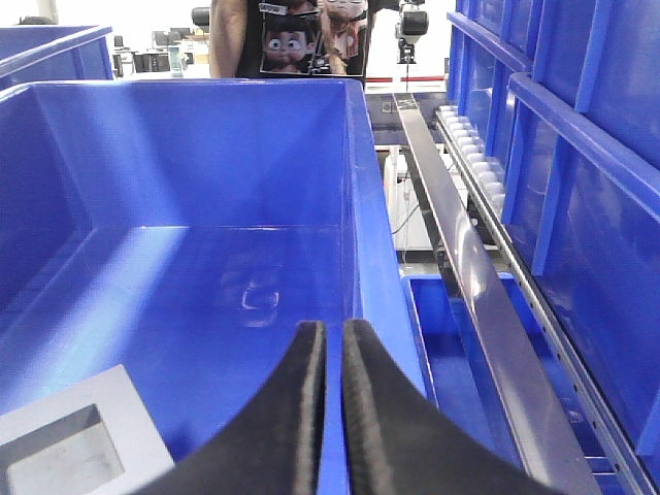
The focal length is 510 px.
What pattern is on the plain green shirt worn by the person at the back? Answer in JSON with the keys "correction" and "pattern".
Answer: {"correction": "The shirt is not plain green; it is dark with a print.", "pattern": "cartoon-like faces"}
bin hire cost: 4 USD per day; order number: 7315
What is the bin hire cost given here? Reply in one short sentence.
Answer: The bin hire cost is 4 USD per day.
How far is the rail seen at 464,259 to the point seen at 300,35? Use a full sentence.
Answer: A string stretched from the rail seen at 464,259 to the point seen at 300,35 would measure 78 cm.
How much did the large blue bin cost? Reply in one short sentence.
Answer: The photo doesn't show what the bin cost, so I can't tell.
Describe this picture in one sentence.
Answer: A dark two-fingered gripper points over a mostly empty blue bin with a grey-and-white object in its near left corner, with metal rails and more blue containers to the right and someone in a printed dark shirt behind.
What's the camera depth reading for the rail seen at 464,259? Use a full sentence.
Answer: The distance between the lens and the rail seen at 464,259 is 48 cm.
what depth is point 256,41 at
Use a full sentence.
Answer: Looking through the camera, point 256,41 is about 113 cm away.
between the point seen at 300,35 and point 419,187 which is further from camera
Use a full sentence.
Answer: Of the point seen at 300,35 and point 419,187, the one farther from the camera is the point seen at 300,35.
